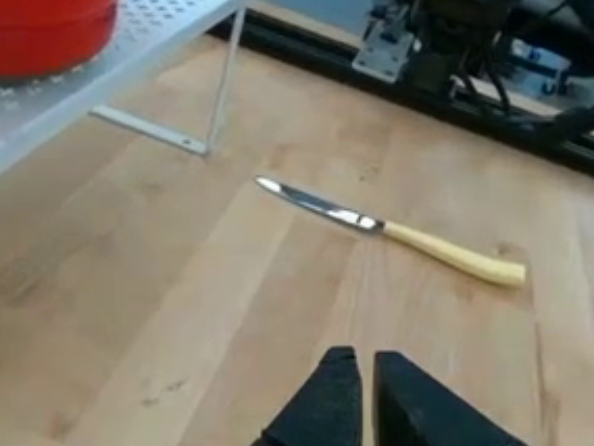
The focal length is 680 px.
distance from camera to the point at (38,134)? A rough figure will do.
Approx. 0.26 meters.
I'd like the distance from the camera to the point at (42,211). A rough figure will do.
Approx. 0.43 meters.
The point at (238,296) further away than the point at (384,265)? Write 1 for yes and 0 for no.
0
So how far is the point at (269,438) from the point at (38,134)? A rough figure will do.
Approx. 0.22 meters.
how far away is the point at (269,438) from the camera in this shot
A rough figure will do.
Approx. 0.07 meters.
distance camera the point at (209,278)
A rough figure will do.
Approx. 0.42 meters.
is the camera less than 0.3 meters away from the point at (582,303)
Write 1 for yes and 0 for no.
0
